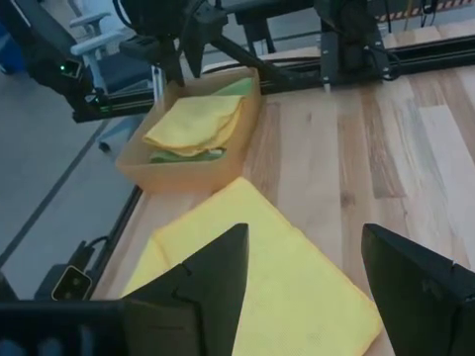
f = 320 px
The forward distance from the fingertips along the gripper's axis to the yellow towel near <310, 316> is 163 mm.
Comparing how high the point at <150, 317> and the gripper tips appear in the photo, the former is lower.
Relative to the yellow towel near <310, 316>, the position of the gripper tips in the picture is higher.
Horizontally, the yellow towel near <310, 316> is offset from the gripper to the right.
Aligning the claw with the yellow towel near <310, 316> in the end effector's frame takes 25 mm right and 191 mm down.
